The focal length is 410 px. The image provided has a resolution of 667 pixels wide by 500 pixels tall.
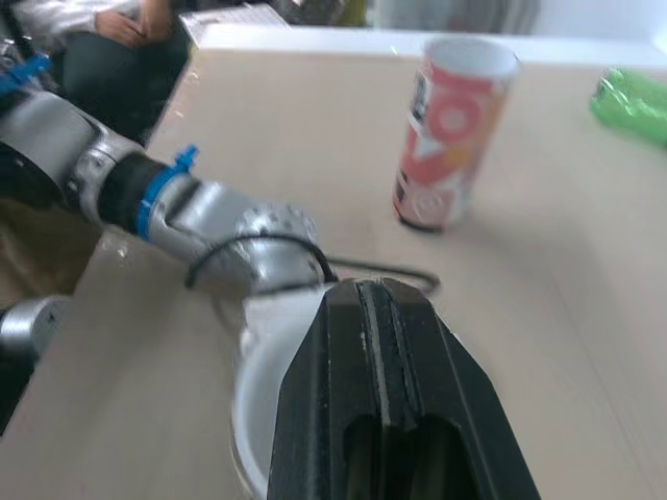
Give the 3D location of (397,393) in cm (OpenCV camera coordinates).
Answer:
(0.9, 2.0, 5.9)

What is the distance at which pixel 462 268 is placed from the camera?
0.342m

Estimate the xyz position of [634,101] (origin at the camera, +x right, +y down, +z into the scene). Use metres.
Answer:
(0.358, -0.180, 0.486)

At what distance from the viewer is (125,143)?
29.5cm

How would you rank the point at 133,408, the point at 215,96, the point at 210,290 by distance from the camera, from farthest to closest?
the point at 215,96
the point at 210,290
the point at 133,408

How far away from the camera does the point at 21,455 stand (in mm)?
238

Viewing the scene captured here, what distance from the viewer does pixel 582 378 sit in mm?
280

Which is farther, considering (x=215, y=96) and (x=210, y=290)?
(x=215, y=96)

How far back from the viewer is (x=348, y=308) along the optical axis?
0.073 metres

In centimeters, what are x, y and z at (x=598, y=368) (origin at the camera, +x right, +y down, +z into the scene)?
(18.6, 8.1, 28.6)

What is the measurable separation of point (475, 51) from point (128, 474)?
34.9 centimetres

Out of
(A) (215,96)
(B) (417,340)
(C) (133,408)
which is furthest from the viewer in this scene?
(A) (215,96)

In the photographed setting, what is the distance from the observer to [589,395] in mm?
273

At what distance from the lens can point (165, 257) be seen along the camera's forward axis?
0.338 metres

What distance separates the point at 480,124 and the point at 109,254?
0.308 metres

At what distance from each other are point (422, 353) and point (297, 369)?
20 mm

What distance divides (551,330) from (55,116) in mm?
384

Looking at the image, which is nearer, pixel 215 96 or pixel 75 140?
pixel 75 140

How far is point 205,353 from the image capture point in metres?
0.284

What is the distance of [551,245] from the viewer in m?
0.363

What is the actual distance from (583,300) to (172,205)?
1.046ft

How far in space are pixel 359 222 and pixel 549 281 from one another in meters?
0.167

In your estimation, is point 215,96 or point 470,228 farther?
point 215,96
